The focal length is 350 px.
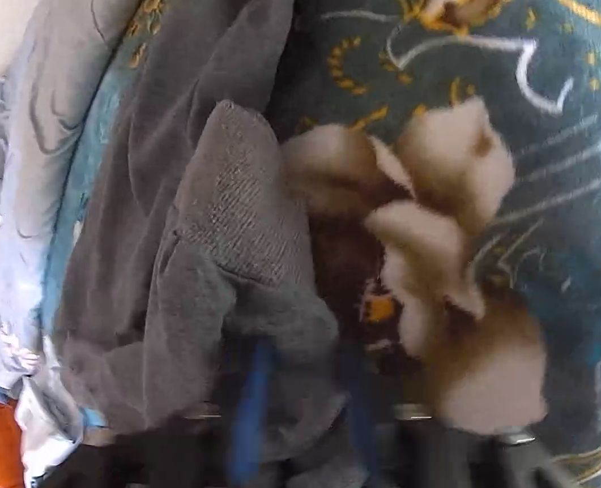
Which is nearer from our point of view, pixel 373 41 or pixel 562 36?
pixel 562 36

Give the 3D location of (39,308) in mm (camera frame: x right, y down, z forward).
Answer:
(-478, 114, 498)

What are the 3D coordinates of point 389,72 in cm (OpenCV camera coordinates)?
(3.8, -7.3, 13.1)

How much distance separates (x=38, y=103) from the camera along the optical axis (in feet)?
1.131

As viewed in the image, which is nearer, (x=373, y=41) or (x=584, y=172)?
(x=584, y=172)

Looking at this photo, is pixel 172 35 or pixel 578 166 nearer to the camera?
pixel 578 166

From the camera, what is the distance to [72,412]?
0.424 metres

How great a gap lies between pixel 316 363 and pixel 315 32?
0.491 ft

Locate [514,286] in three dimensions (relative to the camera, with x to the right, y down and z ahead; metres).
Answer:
(0.076, 0.015, 0.107)

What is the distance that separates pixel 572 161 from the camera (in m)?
0.092

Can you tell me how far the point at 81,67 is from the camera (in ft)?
0.920

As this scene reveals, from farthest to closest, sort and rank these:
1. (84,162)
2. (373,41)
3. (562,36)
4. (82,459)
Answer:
(84,162), (373,41), (562,36), (82,459)

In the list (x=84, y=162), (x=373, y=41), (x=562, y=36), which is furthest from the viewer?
(x=84, y=162)

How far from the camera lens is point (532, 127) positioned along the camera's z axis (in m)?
0.100

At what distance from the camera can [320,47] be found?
149 mm

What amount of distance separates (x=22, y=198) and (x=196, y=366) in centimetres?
49.5

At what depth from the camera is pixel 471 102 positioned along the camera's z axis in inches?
4.38

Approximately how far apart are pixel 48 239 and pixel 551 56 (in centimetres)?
56.8

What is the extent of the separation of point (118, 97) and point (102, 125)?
4.2 centimetres

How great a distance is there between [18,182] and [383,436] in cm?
57.3

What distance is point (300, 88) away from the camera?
0.155 metres

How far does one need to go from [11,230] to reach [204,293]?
22.69 inches

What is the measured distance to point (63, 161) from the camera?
0.343 meters
